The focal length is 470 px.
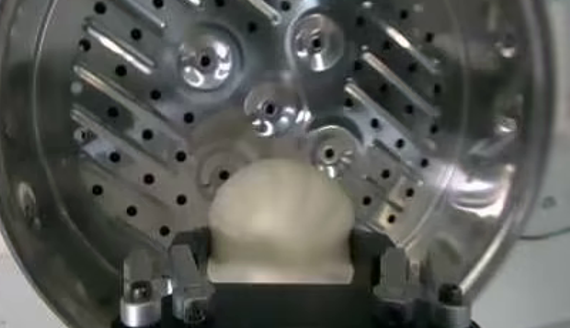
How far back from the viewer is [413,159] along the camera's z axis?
337 mm

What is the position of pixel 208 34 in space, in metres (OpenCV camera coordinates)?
(-0.047, -0.079, 0.277)

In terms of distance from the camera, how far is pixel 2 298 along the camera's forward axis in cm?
42.4

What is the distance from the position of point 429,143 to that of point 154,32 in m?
0.202

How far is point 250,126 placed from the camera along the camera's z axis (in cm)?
29.9

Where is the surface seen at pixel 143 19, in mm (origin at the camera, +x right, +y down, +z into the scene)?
(-84, -86, 266)

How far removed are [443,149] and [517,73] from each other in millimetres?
76

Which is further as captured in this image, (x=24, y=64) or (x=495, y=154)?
(x=495, y=154)

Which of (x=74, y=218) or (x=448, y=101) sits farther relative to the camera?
(x=448, y=101)

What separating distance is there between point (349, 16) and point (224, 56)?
3.38 inches

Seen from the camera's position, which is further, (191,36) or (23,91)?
(191,36)

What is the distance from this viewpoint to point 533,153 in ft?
0.910

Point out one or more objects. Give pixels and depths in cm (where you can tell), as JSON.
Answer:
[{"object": "bun", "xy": [277, 221]}, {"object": "steamer", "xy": [267, 80], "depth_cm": 29.4}]

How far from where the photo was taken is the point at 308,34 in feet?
0.963

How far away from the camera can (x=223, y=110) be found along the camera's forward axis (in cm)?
29.2

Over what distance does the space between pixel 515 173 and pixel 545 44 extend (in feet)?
0.250

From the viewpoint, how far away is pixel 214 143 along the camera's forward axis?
29.6 cm

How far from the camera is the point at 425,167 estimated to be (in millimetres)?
341
